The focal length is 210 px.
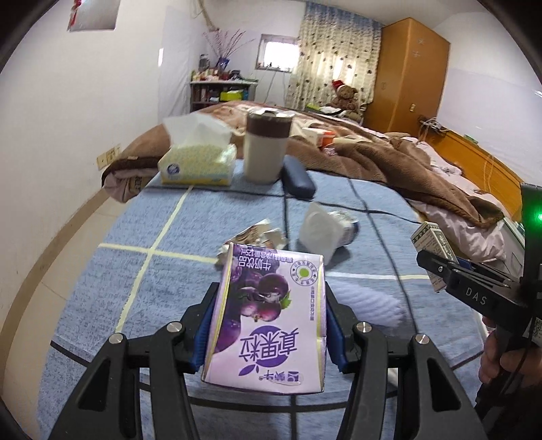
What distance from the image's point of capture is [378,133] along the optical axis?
58.86 inches

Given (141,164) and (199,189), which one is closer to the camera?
(199,189)

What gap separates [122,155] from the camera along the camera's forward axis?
0.522m

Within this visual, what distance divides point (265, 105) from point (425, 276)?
179.1 centimetres

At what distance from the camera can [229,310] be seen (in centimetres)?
8.5

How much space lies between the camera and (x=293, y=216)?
31.7 centimetres

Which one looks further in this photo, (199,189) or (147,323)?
(199,189)

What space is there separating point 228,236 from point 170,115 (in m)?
1.989

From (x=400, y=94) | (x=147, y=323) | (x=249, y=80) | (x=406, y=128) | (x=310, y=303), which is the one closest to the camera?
(x=310, y=303)

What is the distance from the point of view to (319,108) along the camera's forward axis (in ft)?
6.716

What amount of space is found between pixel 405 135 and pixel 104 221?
246.1 centimetres

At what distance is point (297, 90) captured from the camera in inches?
81.22

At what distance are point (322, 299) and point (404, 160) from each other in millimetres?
795

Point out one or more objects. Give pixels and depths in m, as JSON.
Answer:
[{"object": "blue table", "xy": [136, 281], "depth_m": 0.188}, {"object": "tall beige cup", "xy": [266, 146], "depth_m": 0.335}, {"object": "purple milk carton", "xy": [268, 315], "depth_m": 0.085}]

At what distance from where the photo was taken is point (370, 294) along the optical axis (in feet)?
0.663

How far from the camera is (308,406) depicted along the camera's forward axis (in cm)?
12.5

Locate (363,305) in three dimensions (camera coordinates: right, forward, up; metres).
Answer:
(0.099, 0.192, -0.075)

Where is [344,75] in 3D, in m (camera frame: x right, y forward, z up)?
(0.931, 1.884, 1.935)
